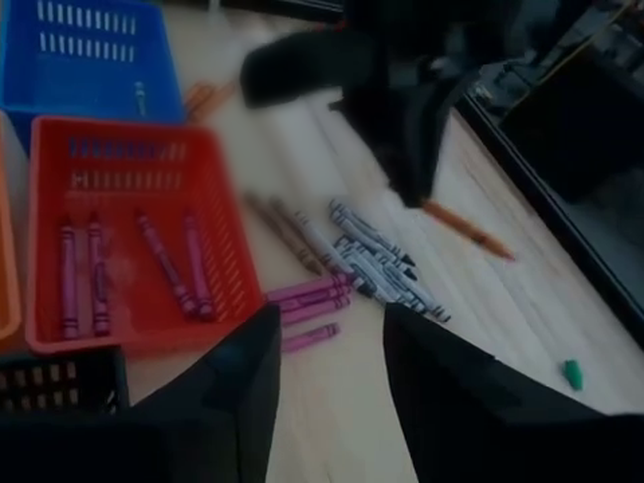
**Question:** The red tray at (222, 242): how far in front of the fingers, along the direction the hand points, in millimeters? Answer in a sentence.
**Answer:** It's 164 millimetres.

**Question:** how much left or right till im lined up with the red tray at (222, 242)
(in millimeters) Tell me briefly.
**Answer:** Roughly 57 millimetres left.

